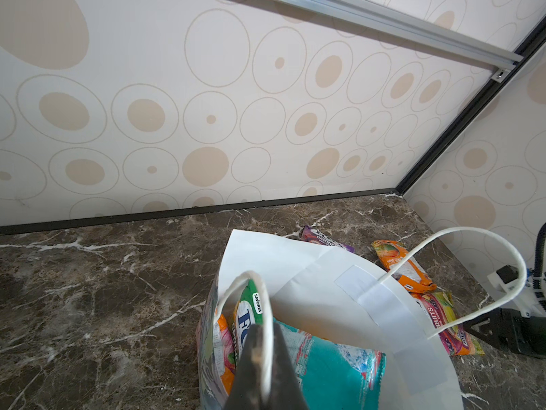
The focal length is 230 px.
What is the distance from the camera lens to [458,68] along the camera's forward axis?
0.591 m

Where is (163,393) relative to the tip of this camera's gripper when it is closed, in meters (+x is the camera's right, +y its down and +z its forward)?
(-0.156, 0.205, 0.231)

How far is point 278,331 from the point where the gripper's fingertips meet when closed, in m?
0.011

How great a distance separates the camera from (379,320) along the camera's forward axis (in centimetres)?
26.0

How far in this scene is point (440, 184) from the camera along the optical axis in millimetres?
818

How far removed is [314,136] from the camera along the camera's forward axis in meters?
0.580

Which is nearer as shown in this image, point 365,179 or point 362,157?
point 362,157

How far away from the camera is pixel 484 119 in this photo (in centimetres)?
70.2

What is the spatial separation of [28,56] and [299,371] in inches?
18.63

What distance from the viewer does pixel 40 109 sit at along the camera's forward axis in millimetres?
318

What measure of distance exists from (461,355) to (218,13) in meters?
0.769

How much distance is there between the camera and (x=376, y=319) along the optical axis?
26.2cm

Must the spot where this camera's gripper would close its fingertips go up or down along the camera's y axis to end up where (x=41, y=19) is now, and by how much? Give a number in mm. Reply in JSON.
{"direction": "up", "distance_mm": 257}

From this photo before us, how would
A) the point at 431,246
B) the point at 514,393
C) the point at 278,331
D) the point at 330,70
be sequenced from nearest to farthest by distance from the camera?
the point at 278,331
the point at 330,70
the point at 514,393
the point at 431,246

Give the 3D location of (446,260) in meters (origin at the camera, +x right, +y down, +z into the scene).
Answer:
(0.513, 0.155, 0.703)

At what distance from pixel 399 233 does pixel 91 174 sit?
31.59 inches

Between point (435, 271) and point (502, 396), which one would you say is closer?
point (502, 396)

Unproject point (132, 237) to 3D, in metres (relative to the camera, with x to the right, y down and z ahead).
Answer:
(-0.289, 0.063, 0.456)

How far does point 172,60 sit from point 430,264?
2.556ft

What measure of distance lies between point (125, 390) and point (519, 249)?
966 mm

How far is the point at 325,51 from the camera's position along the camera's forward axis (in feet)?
1.406

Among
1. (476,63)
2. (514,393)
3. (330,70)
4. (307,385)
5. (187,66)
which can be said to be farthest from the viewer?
(476,63)

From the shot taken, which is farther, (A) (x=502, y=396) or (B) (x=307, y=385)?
(A) (x=502, y=396)

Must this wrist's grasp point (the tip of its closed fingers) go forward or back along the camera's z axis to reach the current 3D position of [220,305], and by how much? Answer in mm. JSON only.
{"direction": "forward", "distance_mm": 70}

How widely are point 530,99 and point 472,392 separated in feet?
2.213

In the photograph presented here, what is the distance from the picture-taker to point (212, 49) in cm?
35.4

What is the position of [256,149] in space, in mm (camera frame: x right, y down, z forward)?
(-40, -121, 535)
